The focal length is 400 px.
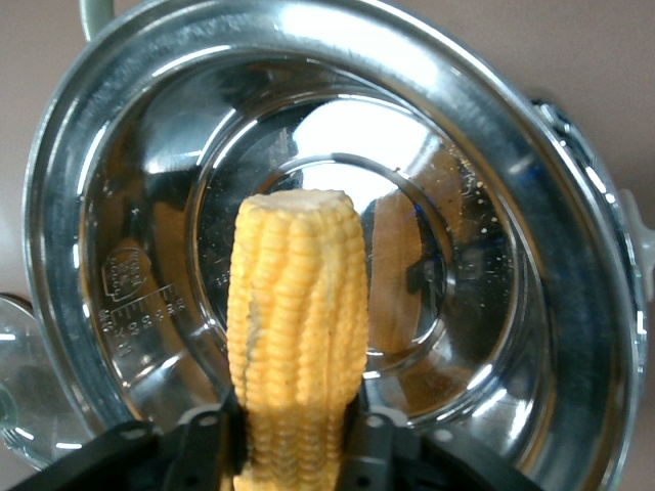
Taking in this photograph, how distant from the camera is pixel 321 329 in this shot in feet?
0.392

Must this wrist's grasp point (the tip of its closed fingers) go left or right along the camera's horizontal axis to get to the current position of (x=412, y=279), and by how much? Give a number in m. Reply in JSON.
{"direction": "right", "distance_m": 0.056}

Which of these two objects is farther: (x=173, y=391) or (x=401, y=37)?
(x=173, y=391)

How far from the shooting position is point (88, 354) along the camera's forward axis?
0.634ft

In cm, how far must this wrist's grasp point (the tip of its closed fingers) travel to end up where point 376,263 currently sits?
8.3

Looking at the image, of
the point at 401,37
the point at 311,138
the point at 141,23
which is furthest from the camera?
the point at 311,138

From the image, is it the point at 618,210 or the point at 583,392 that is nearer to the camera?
the point at 583,392

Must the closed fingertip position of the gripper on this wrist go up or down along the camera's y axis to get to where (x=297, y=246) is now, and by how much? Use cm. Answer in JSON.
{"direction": "up", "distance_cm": 6.0}

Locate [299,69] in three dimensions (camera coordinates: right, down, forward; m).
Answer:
(-0.014, -0.081, 0.179)

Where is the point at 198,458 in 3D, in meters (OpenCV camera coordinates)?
(-0.032, 0.052, 0.095)

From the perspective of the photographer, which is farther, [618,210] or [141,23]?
[618,210]

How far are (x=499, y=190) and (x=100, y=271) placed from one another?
0.603 feet

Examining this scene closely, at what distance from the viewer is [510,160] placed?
0.344 ft

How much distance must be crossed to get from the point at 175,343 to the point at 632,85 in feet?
0.914

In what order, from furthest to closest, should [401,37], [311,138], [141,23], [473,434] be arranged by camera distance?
1. [311,138]
2. [473,434]
3. [141,23]
4. [401,37]

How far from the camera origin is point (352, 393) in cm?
13.1

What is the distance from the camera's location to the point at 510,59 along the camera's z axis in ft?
0.676

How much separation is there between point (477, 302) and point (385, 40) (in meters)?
0.142

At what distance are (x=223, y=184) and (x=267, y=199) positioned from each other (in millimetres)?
118

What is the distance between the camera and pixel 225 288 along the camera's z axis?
9.81 inches

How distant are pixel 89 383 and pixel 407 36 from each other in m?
0.205

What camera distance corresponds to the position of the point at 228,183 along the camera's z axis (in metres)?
0.230

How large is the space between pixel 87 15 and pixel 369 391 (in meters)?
0.217

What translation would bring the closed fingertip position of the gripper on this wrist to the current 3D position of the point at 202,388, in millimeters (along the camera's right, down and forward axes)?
(-64, 23, 67)

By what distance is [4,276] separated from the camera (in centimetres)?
41.7

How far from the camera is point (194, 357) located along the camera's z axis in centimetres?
24.2

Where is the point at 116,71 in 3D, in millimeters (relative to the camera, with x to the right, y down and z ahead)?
(-77, -64, 141)
